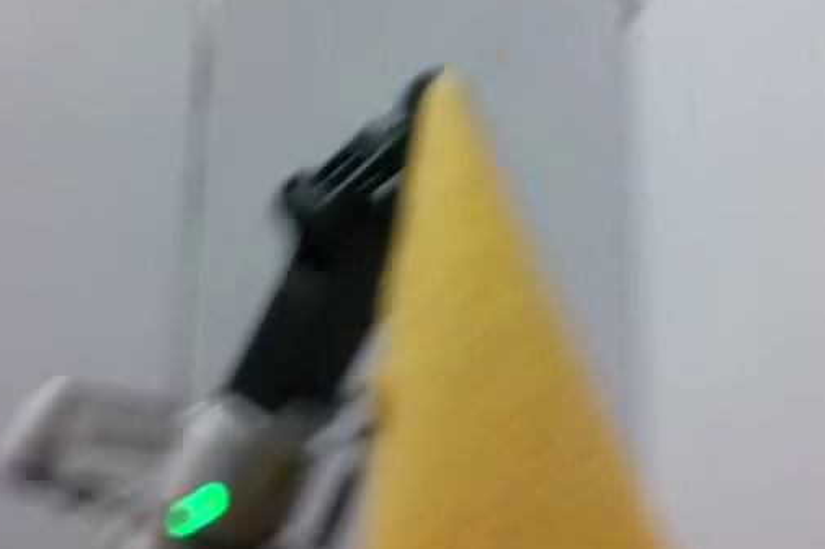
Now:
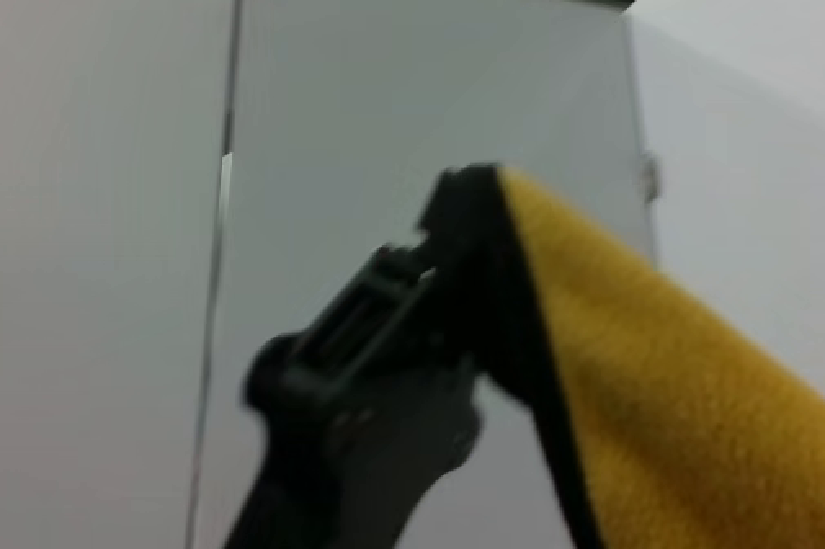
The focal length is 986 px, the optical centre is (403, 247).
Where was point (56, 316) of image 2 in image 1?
[81, 116]
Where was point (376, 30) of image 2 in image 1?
out of view
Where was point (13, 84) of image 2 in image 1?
out of view
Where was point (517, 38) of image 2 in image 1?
out of view
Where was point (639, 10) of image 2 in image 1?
out of view
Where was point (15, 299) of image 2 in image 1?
[41, 100]
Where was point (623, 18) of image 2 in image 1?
out of view
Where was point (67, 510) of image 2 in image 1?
[107, 294]
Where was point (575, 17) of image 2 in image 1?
out of view
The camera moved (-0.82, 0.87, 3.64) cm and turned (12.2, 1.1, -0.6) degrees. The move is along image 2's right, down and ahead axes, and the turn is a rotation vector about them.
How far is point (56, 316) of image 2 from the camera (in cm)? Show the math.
Match in image 1: (81, 116)
Lens distortion: small
Without the rotation = (81, 116) rotated by (-12.2, -1.1, 0.6) degrees = (62, 323)
Parallax in y = 323 - 316 = 7 px, too small to triangulate
Depth: about 72.1 cm
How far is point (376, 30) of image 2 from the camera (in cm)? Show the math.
Match in image 1: out of view, so can't triangulate
Depth: about 91.3 cm
